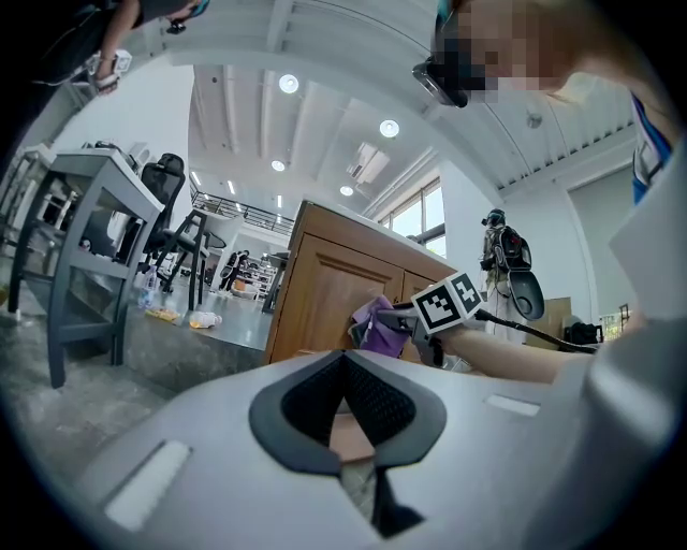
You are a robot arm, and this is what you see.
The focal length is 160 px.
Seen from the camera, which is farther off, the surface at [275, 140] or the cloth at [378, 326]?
surface at [275, 140]
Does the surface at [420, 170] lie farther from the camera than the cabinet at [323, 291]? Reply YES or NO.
YES
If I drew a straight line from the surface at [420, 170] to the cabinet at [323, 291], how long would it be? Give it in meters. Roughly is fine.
5.9
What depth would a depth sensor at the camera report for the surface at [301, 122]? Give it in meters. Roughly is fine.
4.0
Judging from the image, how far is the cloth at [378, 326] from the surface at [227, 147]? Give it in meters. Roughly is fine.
8.1
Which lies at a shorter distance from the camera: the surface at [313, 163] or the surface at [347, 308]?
surface at [347, 308]
